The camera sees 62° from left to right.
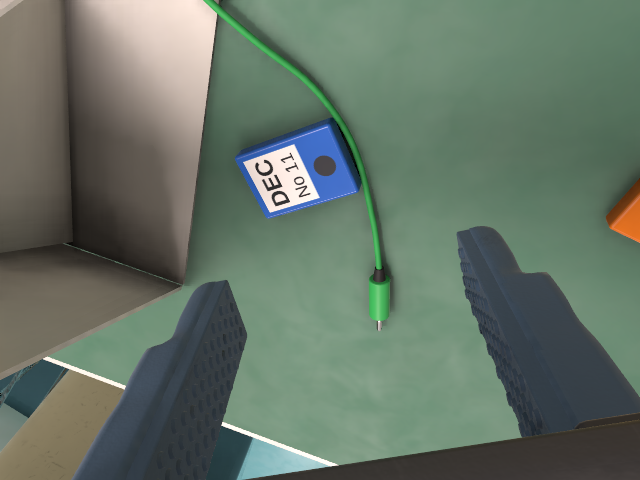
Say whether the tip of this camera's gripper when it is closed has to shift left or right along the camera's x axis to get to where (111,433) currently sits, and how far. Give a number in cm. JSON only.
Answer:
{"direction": "left", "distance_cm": 4.7}

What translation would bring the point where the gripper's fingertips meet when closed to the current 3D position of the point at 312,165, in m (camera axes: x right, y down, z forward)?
(-0.011, -0.053, 0.136)

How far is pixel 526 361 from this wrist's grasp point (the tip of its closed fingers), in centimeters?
6.7

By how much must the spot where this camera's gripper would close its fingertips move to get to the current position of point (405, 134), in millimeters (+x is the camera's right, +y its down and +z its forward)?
(37, -68, 127)

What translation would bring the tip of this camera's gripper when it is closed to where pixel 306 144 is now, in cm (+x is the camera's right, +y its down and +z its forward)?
(-1.5, -6.3, 13.0)

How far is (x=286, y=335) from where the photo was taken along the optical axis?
1.242ft

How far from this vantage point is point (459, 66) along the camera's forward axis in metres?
0.255

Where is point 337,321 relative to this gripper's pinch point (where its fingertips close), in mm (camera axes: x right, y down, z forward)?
(4, 42, 209)

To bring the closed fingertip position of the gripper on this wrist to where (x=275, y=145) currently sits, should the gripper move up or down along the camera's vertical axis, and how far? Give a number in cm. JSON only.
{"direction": "up", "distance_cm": 6.4}

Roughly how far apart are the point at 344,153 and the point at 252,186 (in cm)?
5.7

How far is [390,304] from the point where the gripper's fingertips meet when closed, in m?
0.196

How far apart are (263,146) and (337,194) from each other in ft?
0.157

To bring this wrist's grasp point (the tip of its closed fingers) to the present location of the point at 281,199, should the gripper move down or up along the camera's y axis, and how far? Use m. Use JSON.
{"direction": "up", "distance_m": 0.036}

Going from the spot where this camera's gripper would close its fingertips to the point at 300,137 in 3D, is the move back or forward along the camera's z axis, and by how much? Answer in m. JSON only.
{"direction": "forward", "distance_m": 0.129}

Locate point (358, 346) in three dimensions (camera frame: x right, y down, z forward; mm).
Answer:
(26, 73, 369)

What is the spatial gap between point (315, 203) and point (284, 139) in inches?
1.58

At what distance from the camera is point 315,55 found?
0.268m

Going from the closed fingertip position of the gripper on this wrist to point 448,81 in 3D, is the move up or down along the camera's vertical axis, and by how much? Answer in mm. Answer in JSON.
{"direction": "up", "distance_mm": 90}

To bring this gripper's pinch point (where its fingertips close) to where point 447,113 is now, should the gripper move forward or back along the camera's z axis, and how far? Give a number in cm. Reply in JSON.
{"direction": "forward", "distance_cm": 11.7}

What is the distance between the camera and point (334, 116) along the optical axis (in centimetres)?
27.9
